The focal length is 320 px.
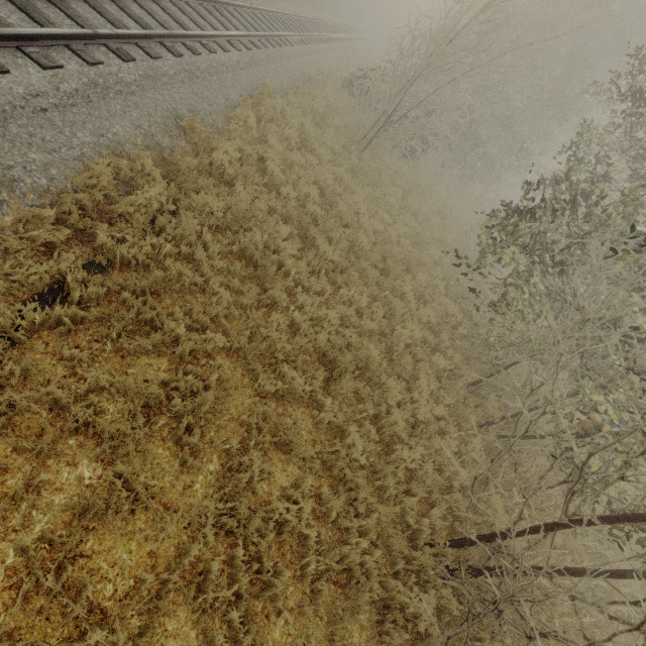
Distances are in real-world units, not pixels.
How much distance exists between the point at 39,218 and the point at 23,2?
481 centimetres

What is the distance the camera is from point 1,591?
2742 millimetres

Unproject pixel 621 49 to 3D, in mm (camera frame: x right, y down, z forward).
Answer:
(15612, -14291, 16906)

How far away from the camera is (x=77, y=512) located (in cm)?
319

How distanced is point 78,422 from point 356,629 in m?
4.41

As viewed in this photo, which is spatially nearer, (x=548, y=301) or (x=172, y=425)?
(x=172, y=425)

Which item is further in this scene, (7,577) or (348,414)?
(348,414)

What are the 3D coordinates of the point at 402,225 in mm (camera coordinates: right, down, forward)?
(3275, -4026, 13352)

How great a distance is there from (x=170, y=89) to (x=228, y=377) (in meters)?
6.97

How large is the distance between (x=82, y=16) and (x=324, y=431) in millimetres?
9462

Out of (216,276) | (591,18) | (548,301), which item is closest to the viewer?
(216,276)

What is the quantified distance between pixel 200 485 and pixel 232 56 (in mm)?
12616

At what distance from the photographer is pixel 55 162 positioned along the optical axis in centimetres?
462

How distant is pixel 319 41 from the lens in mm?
21109

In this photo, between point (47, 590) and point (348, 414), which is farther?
point (348, 414)

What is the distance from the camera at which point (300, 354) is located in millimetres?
5770

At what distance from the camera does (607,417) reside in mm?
5906

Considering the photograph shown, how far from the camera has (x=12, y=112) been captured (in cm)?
457

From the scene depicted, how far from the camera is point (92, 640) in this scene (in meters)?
2.71

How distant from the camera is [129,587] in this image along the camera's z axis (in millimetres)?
3219

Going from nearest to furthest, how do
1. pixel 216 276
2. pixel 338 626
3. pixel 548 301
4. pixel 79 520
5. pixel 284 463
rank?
pixel 79 520, pixel 338 626, pixel 284 463, pixel 216 276, pixel 548 301

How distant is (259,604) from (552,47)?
29.4 meters

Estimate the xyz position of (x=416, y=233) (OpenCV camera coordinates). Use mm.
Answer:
(3957, -3785, 13688)
